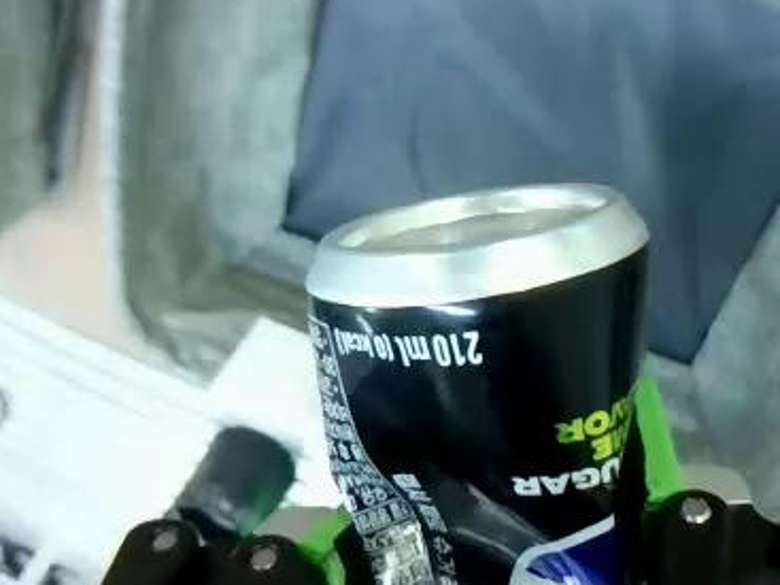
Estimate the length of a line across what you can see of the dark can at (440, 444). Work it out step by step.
True size: about 4.8 cm
Endpoints: (328, 444), (640, 444)
Size in pixels = 640 - 328 = 312 px
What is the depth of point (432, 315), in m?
0.100
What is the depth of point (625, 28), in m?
0.294
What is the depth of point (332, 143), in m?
0.332
